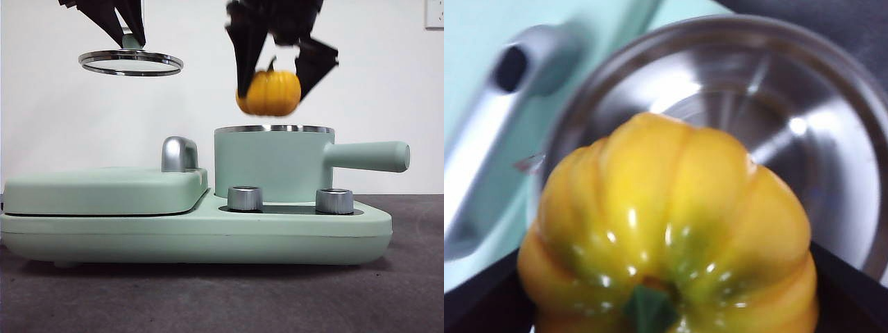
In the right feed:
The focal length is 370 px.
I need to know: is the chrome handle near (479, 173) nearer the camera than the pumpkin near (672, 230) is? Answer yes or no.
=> No
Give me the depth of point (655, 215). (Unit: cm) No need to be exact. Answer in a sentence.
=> Point (655, 215) is at a depth of 8 centimeters.
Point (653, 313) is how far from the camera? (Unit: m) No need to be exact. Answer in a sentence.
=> Point (653, 313) appears at a camera distance of 0.08 meters.
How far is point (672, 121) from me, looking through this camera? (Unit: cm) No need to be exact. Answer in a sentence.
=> Point (672, 121) is at a depth of 10 centimeters.
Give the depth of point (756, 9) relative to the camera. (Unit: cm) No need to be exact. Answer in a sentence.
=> Point (756, 9) appears at a camera distance of 27 centimeters.
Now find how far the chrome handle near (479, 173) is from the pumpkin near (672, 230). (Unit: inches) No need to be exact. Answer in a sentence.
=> The pumpkin near (672, 230) and the chrome handle near (479, 173) sit about 6 inches from each other.
